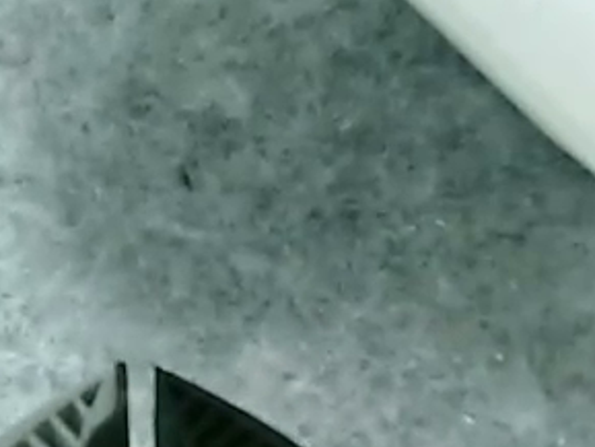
* **the point at 373,93 depth estimate (centimetres):** 12.4
* **distance the point at 118,17 to the point at 163,338 (centimetres):** 4.6
* **the point at 163,338 camera depth (centimetres):** 13.5
* **the point at 383,272–the point at 318,324 distance (centimetres):** 1.2
